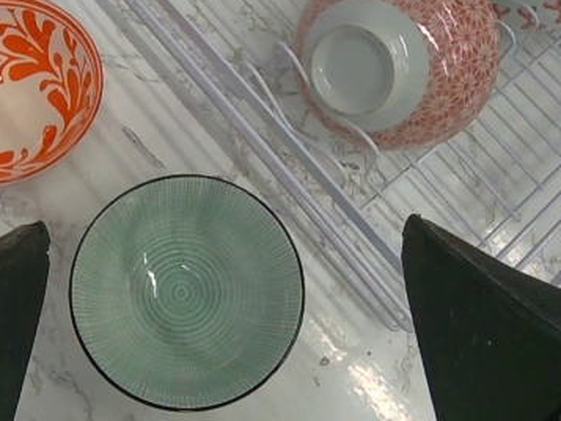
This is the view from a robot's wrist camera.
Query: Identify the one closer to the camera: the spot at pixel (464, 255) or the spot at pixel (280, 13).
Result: The spot at pixel (464, 255)
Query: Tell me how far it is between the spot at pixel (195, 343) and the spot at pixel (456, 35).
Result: 0.20 m
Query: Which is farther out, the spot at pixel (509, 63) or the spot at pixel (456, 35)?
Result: The spot at pixel (509, 63)
